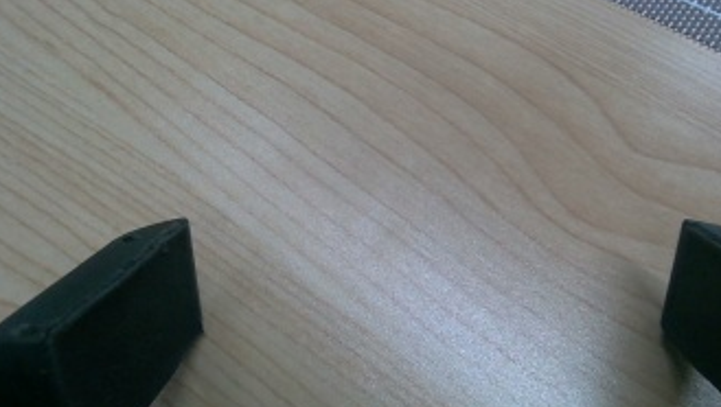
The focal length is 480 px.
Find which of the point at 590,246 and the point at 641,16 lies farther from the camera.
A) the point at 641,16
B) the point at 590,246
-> A
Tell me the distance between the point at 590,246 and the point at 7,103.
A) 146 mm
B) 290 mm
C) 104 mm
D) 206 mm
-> A
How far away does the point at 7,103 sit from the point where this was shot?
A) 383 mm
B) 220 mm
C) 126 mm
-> C
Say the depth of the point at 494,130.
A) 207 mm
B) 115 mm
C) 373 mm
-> B
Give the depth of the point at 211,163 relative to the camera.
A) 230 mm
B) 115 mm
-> B
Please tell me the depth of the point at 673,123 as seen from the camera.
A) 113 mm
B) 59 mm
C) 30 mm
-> A
